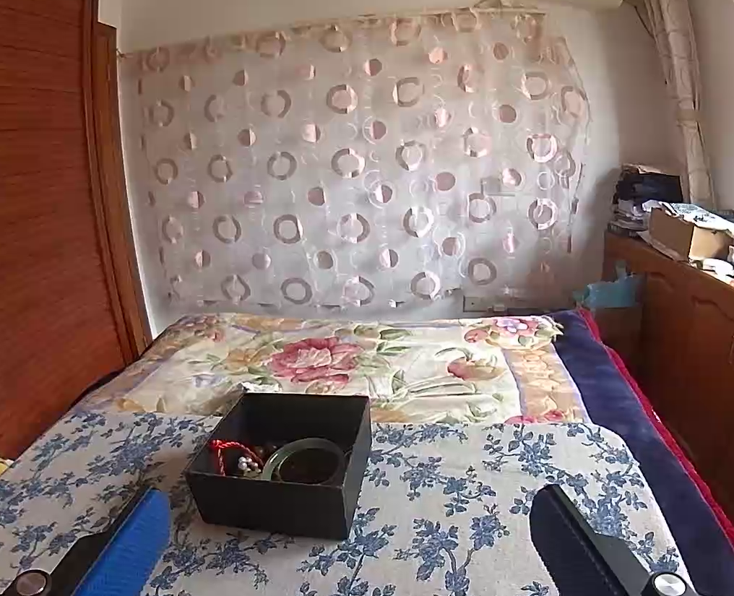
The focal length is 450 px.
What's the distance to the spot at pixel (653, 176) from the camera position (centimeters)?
I'd say 175.4 centimeters.
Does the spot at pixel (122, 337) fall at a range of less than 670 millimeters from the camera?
no
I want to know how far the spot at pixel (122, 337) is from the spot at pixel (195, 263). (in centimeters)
Looks like 97.8 centimeters.
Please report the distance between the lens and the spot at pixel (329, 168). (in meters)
Its depth is about 2.113 meters.
